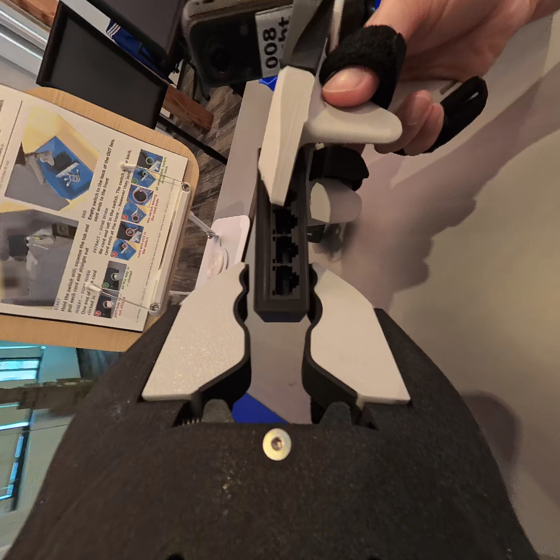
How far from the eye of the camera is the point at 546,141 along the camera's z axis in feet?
0.623

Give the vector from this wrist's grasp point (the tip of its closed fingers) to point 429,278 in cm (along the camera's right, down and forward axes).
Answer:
(14.6, 0.6, 8.4)

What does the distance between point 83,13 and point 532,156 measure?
5425mm

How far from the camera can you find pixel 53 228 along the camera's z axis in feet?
1.040

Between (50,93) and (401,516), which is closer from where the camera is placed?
(401,516)

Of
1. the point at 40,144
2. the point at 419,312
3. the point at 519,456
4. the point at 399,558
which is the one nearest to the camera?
the point at 399,558

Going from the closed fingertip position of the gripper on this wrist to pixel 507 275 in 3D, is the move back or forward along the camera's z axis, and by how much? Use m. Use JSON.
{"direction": "forward", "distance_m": 0.046}

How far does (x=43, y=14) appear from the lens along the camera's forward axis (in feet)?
5.981

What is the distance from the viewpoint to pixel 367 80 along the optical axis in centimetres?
10.2

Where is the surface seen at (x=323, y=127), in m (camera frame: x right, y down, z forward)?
(0.018, -0.065, 0.100)

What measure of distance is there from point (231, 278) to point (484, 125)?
283 millimetres

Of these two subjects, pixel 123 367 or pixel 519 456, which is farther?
pixel 519 456

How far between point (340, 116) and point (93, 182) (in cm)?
37.8

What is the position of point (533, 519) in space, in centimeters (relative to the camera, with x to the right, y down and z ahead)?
(16.8, 15.9, 15.6)

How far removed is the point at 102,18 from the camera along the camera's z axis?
10.653ft

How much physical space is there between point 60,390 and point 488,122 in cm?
577.2

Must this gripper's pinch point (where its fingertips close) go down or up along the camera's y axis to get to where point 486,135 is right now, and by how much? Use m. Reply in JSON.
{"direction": "up", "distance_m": 0.127}

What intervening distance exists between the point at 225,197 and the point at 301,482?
59.8cm

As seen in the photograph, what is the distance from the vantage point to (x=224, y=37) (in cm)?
15.6

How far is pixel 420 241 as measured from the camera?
242 mm

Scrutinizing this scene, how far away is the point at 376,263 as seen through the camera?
0.270 m

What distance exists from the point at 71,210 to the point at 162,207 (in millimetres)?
115

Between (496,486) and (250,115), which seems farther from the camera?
(250,115)

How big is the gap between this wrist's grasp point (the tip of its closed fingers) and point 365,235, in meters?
0.182

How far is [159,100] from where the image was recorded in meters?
0.892

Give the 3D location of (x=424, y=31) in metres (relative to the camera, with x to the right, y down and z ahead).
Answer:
(0.072, -0.124, 0.118)

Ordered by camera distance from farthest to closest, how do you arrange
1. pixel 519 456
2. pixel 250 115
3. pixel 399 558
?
pixel 250 115 > pixel 519 456 > pixel 399 558
